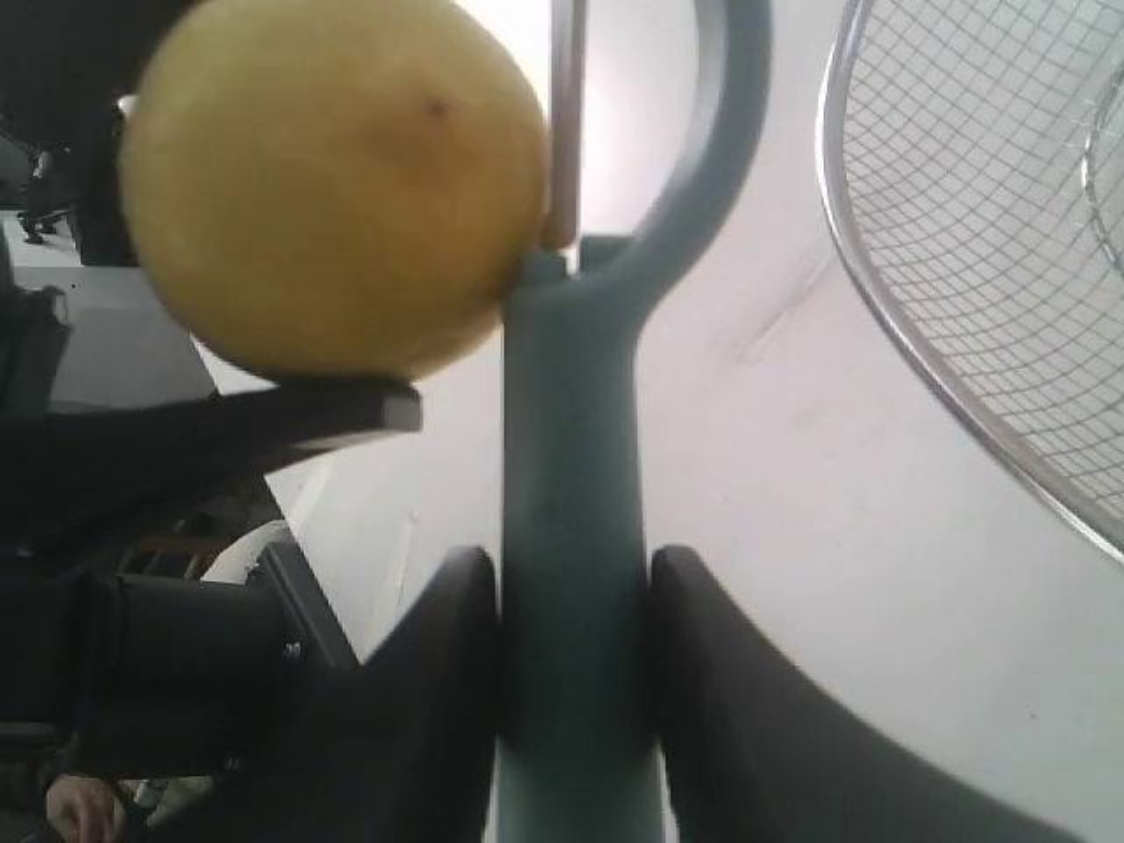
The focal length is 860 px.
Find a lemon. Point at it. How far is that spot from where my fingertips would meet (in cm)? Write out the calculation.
Where the fingertips would meet: at (571, 627), depth ≈ 12.0 cm
Lemon: at (334, 185), depth ≈ 9.8 cm
Ahead = object depth - fingertip depth = 9.8 - 12.0 = -2.2 cm
Right of the fingertips ≈ -2.7 cm
Down from the fingertips ≈ -5.6 cm
Total distance = √(ahead² + right² + down²) = √((-2.2)² + (-2.7)² + (-5.6)²) = 6.6 cm
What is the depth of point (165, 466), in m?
0.12
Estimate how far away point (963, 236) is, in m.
0.27
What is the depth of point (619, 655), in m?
0.10
